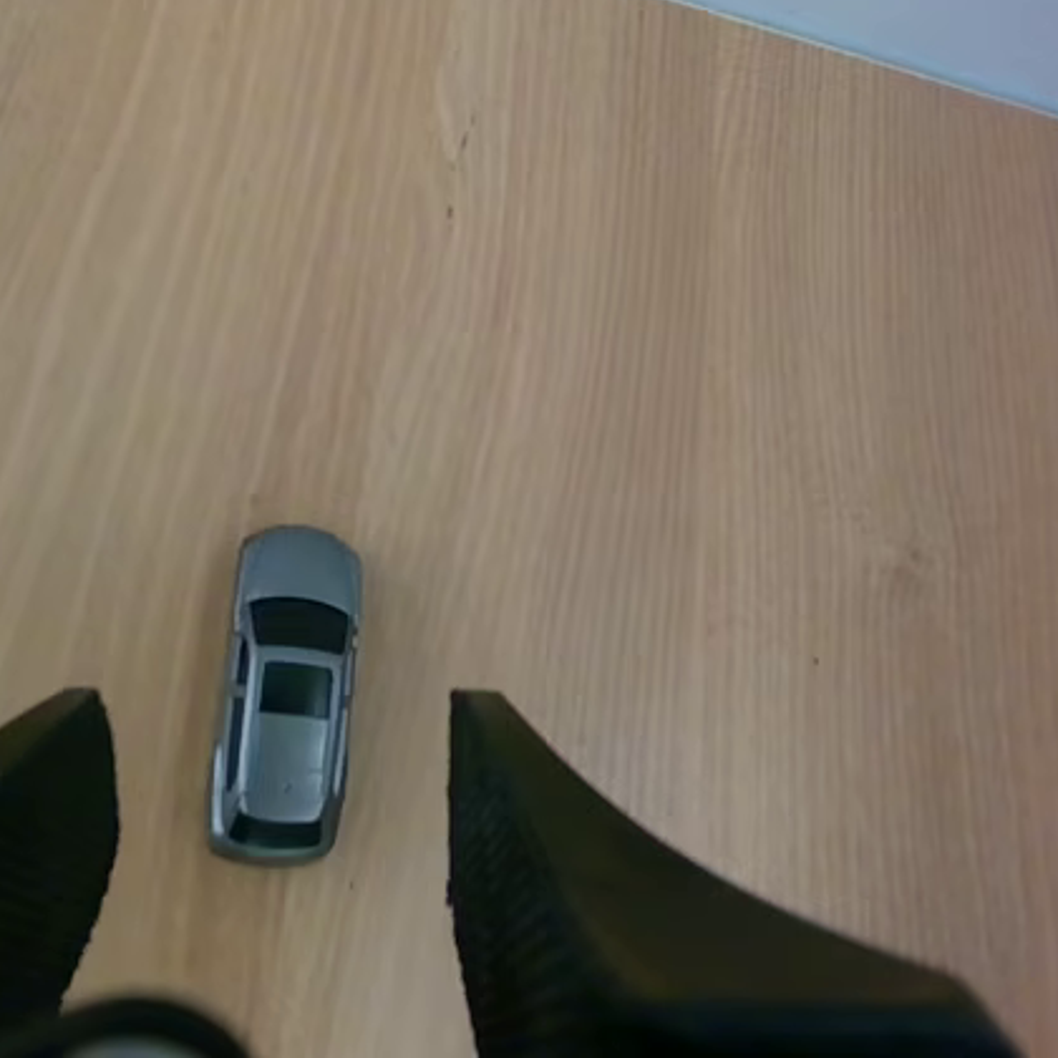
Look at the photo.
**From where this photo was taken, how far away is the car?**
0.188 m

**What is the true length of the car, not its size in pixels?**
0.067 m

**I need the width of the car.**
0.025 m

